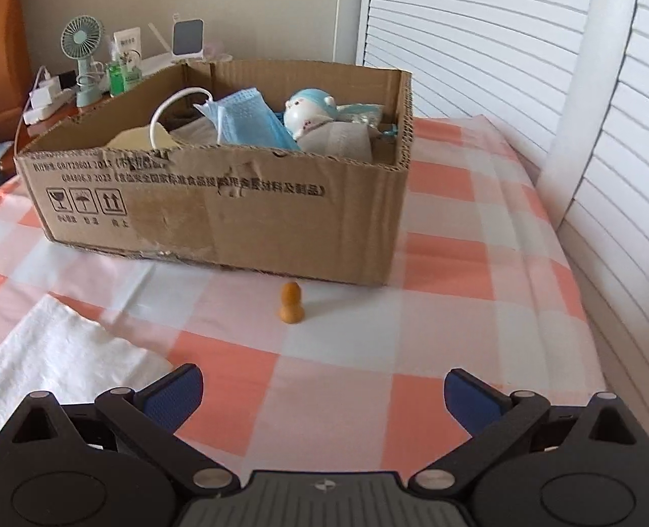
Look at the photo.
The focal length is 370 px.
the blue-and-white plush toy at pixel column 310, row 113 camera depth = 29.4 centimeters
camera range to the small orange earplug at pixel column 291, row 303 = 18.8 centimeters
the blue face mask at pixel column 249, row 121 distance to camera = 17.7 centimeters
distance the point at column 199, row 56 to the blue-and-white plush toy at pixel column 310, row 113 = 50.8 centimeters
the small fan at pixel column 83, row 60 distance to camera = 60.9 centimeters
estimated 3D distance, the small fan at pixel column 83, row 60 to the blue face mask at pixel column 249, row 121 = 75.4 centimeters
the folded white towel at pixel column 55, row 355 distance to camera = 15.9 centimeters
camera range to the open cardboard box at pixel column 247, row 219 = 18.9 centimeters
